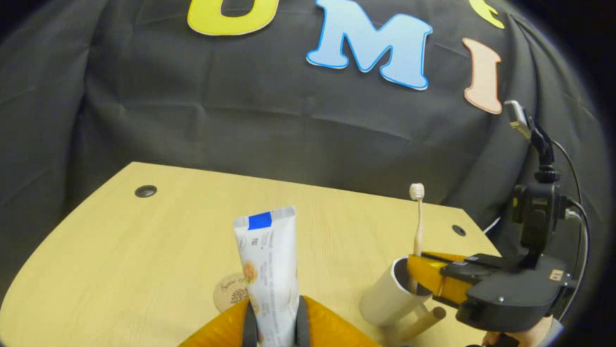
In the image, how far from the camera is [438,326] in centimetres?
26.9

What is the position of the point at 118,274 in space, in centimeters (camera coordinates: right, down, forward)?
(-32.6, 19.2, 25.0)

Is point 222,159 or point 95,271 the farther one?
point 222,159

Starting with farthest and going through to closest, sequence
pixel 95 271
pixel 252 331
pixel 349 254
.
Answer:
pixel 349 254
pixel 95 271
pixel 252 331

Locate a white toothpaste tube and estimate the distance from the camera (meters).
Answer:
[270, 277], 0.100 meters

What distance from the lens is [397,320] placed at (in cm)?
25.6

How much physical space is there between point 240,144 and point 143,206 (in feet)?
1.353

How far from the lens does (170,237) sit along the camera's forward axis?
378 mm

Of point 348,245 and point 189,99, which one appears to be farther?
point 189,99

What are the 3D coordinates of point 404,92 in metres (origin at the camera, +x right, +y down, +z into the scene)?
(0.346, -0.332, 0.703)

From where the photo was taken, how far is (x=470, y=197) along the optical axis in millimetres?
885

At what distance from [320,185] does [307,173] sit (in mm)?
71

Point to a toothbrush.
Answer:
(418, 217)

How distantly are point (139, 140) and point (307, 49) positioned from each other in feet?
2.406

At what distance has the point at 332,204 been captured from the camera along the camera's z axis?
24.37 inches

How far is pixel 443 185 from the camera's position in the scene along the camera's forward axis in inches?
33.99

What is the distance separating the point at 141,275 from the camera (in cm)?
27.1

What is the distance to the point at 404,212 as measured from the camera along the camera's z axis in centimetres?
66.2

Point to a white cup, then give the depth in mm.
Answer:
[389, 297], 246 mm

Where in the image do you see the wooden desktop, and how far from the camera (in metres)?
(128,270), 0.268 metres

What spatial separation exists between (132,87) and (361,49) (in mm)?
839
